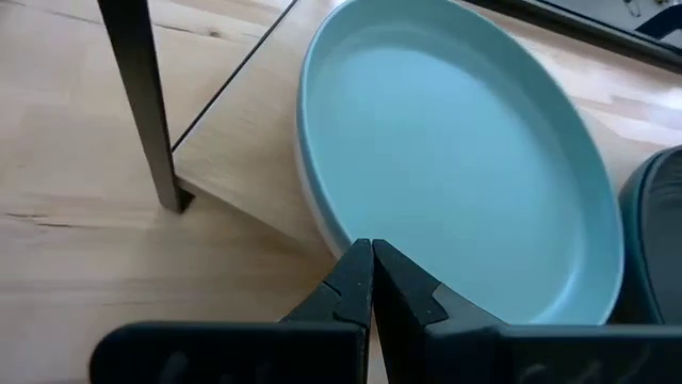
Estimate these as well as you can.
Can you tell if pixel (x=215, y=44) is closer to the camera than pixel (x=596, y=68)? Answer yes or no. yes
Can you tell if pixel (x=361, y=81) is closer to the camera than pixel (x=660, y=29)? Answer yes or no. yes
Can you tell if pixel (x=500, y=315) is closer to the camera than pixel (x=45, y=24)? Answer yes or no. yes
What's the z-distance of pixel (x=116, y=225) from the camera? (Unit: inches) 6in
